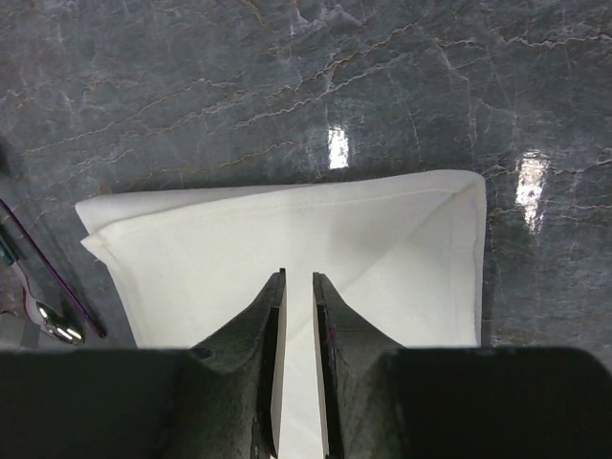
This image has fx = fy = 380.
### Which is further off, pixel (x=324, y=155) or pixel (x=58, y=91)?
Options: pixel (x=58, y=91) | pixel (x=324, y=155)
pixel (x=58, y=91)

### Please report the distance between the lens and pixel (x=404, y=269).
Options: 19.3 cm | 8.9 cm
19.3 cm

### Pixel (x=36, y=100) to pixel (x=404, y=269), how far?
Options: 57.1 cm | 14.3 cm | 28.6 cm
28.6 cm

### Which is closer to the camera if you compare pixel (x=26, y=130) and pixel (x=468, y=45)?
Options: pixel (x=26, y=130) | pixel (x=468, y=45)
pixel (x=468, y=45)

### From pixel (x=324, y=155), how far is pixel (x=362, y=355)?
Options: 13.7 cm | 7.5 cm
13.7 cm

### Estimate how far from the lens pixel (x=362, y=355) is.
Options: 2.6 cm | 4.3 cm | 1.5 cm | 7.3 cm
7.3 cm

